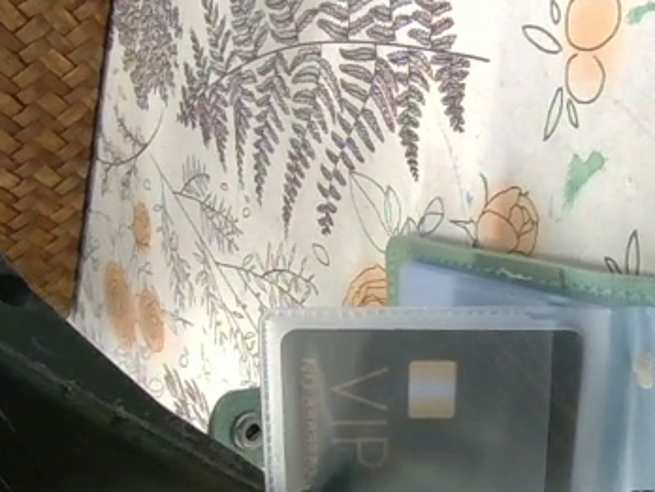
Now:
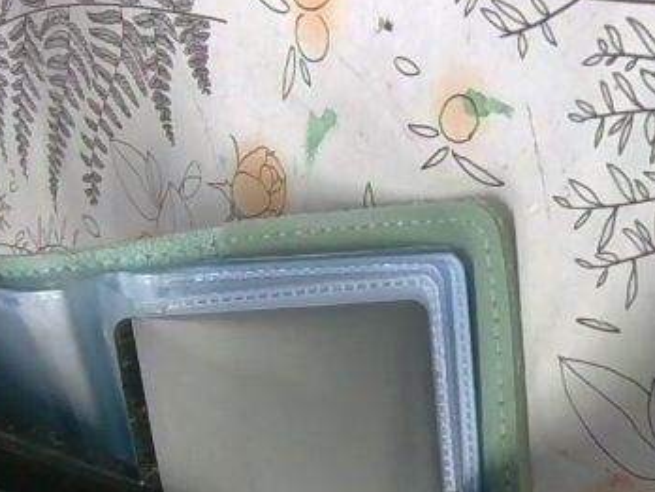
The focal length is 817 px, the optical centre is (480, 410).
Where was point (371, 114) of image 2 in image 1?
[646, 159]
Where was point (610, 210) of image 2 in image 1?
out of view
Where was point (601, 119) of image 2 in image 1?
out of view
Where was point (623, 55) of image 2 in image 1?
out of view
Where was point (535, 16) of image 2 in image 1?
out of view
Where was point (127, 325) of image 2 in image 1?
hidden
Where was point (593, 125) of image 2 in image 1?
out of view
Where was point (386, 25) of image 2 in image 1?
out of view
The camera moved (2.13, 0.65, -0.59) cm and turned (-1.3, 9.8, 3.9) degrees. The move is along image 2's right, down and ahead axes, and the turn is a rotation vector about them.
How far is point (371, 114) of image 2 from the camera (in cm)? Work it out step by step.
Match in image 1: (646, 159)
Lens distortion: small
With the camera's turn undone = (646, 159) rotated by (1.3, -9.8, -3.9) degrees = (487, 137)
Parallax in x = 487 − 371 = 116 px
Pixels from centre = 487 − 480 = 7 px
Depth = (focal length × move right − pixels from centre × move ahead) / parallax = (817 × 2.13 − 7 × (-0.59)) / 116 = (1740.21 − (-4.13)) / 116 = 1744.34 / 116 = 15.0 cm
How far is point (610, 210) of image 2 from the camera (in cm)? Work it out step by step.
Match in image 1: out of view, so can't triangulate
Estimated depth ≈ 12.4 cm
